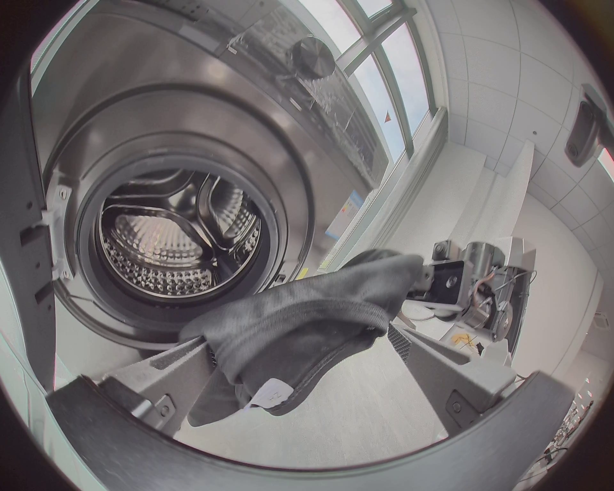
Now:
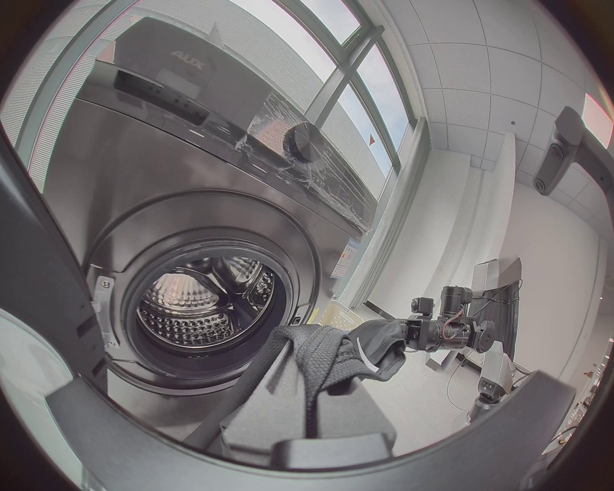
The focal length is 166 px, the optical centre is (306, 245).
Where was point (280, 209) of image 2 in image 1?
[274, 127]
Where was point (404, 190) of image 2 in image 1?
[414, 175]
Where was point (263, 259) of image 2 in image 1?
[245, 186]
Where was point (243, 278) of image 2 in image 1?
[231, 233]
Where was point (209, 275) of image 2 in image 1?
[194, 224]
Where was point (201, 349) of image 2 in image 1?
[170, 299]
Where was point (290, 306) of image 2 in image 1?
[274, 258]
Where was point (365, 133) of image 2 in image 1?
[380, 110]
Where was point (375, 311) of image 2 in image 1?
hidden
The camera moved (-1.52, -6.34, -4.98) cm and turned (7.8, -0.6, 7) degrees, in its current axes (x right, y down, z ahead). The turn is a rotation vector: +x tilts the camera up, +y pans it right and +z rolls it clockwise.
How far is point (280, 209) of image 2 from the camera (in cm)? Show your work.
Match in image 1: (274, 127)
Lens distortion: too large to triangulate
Estimated depth ~ 24.9 cm
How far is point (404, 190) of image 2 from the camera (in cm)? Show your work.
Match in image 1: (414, 175)
Lens distortion: too large to triangulate
Estimated depth ~ 179.7 cm
